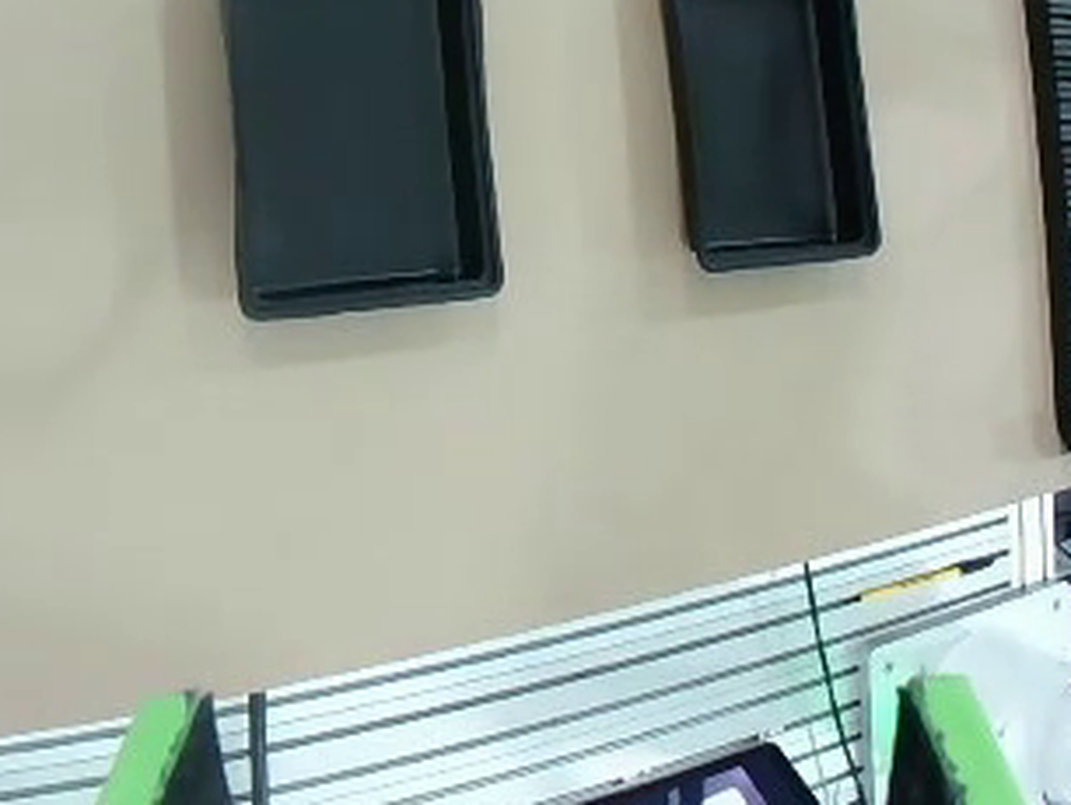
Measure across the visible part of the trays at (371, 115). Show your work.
True span: about 13.0 cm
Edge pixels: (234, 127), (485, 106)
Span in pixels = sqrt((485 - 234)^2 + (127 - 106)^2) = 252 px
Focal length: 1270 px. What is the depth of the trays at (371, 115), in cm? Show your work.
Distance from the camera = focal length * true span / span in pixels = 1270 * 13.0 / 252 = 65.5 cm
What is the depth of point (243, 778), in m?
0.747
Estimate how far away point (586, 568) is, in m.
0.711
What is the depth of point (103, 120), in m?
0.584
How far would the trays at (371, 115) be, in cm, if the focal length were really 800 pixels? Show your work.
Distance from the camera = focal length * true span / span in pixels = 800 * 13.0 / 252 = 41.3 cm
